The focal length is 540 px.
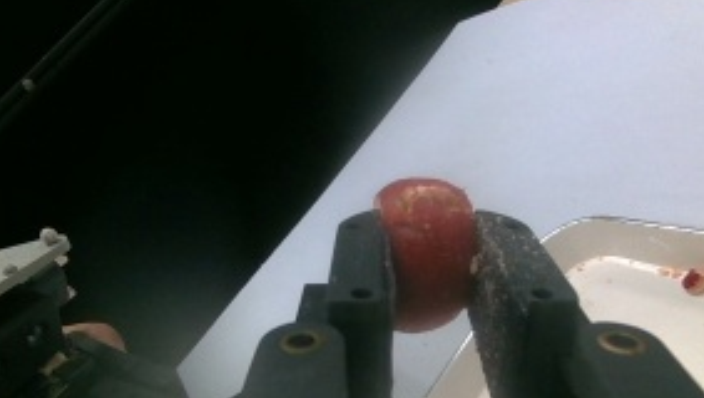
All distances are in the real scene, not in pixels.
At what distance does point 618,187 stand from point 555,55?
16.4cm

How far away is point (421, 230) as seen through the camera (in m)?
0.096

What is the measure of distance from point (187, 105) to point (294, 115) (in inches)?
8.20

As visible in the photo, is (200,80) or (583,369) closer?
(583,369)

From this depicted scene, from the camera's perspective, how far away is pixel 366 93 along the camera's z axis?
1.153 metres

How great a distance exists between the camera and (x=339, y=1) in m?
1.122

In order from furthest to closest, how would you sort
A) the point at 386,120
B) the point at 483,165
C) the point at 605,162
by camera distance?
the point at 386,120 → the point at 483,165 → the point at 605,162

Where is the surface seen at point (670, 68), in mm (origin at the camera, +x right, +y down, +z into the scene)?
(168, -69, 278)

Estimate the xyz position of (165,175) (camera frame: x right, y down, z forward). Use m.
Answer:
(-0.361, -0.045, 1.074)

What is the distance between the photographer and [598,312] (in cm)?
20.4

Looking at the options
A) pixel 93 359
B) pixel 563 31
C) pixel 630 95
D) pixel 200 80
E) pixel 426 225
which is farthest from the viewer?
pixel 200 80

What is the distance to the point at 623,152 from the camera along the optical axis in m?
0.262

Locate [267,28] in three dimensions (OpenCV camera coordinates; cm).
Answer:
(-16.7, -34.0, 110.5)

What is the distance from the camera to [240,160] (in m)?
1.109

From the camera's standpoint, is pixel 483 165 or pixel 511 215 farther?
pixel 483 165

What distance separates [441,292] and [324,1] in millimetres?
1105

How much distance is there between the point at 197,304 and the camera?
1.109m

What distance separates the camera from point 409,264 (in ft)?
0.313

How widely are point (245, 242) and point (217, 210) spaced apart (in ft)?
0.283

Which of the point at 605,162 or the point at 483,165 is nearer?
the point at 605,162

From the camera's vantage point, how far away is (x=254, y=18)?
43.30 inches

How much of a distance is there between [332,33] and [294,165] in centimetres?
28.0

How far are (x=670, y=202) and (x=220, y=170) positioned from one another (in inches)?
38.08
